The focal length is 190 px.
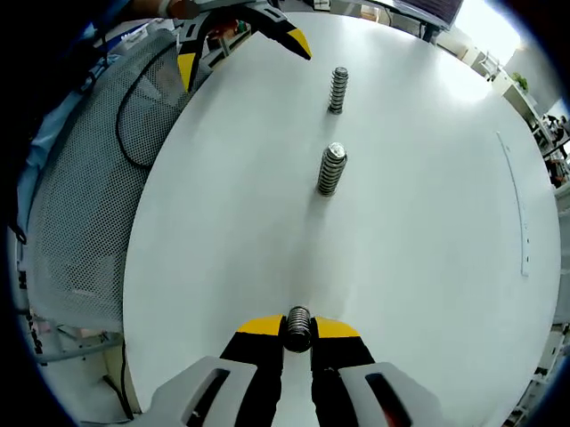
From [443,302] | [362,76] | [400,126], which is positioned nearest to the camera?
[443,302]

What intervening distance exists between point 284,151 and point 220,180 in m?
0.068

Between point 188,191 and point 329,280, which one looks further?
point 188,191

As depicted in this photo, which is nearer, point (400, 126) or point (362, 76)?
point (400, 126)

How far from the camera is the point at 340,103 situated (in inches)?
6.47

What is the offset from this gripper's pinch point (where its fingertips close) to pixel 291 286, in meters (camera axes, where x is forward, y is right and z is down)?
(0.021, -0.005, -0.014)

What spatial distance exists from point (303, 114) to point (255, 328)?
0.203 metres

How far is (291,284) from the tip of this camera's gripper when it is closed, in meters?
0.027

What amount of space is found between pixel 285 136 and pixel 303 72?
0.131 m

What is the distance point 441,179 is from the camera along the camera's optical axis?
0.521 feet

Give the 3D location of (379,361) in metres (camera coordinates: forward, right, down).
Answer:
(0.127, 0.079, 0.123)

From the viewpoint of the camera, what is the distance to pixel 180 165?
0.176 metres

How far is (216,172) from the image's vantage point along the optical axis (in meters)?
0.171

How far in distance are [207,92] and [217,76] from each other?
0.042 metres

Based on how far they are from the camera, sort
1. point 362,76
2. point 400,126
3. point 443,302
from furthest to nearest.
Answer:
point 362,76 > point 400,126 > point 443,302

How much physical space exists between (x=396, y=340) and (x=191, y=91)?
434mm

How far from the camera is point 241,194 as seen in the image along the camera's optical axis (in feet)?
0.539

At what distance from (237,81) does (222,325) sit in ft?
0.994

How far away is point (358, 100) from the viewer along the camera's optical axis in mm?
184

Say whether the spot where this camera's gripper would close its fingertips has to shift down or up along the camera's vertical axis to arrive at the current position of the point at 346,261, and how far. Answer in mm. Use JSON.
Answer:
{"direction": "up", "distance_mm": 34}

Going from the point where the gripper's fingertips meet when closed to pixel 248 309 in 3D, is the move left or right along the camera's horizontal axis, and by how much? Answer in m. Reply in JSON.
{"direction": "left", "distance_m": 0.042}

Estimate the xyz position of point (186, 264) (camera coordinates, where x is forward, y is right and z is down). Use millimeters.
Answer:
(154, -99, 35)

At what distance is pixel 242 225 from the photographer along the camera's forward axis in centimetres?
15.8

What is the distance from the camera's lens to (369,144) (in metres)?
0.170

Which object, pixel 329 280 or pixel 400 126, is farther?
pixel 400 126

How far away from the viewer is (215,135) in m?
0.181

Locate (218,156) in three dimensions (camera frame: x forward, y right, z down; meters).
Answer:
(0.175, -0.077, -0.073)
